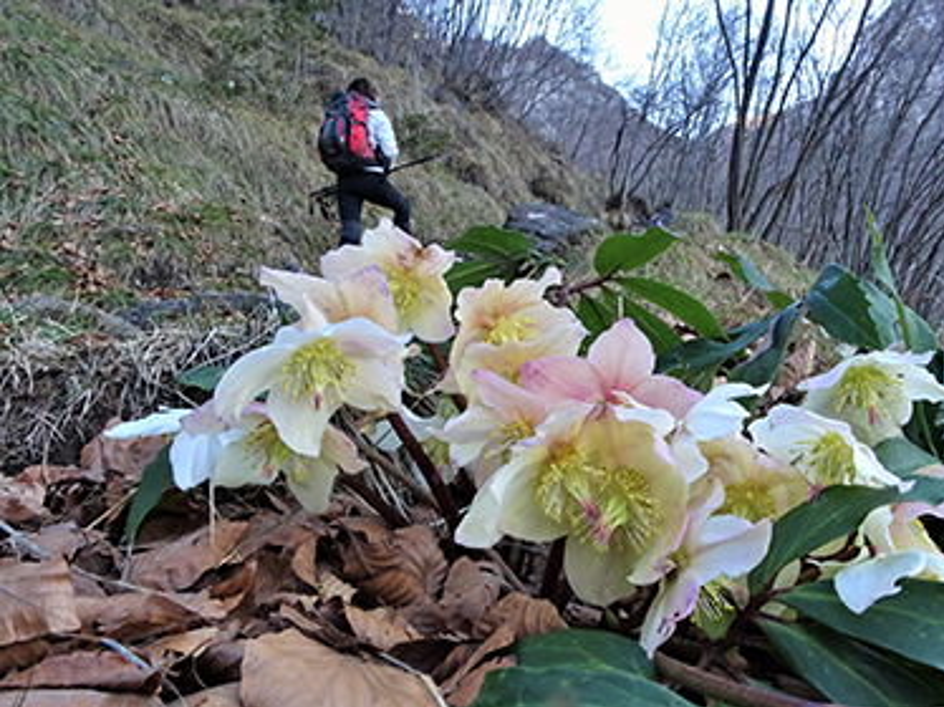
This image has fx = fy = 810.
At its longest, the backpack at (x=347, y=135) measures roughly 1.6 feet.
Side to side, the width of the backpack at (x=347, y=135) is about 1.0 feet.
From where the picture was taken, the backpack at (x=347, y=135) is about 16.2 feet away.
